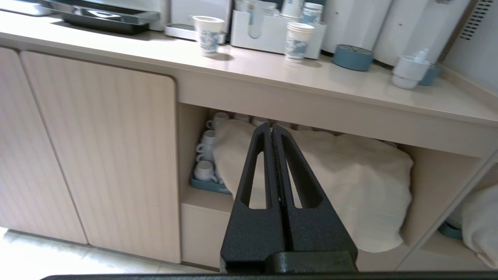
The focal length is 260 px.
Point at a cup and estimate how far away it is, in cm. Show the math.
Location: (300, 30)
Endpoints: (286, 41), (308, 44)
Span in pixels = √((308 - 286)² + (44 - 41)²) = 22 px
Actual span ≈ 6.3 cm
Distance = focal length × actual span / span in pixels = 260 × 6.3 / 22 = 74.5 cm
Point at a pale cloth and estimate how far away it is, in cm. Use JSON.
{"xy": [479, 211], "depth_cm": 83.6}
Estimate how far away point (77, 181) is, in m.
0.880
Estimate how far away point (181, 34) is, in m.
0.798
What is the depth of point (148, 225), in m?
0.958
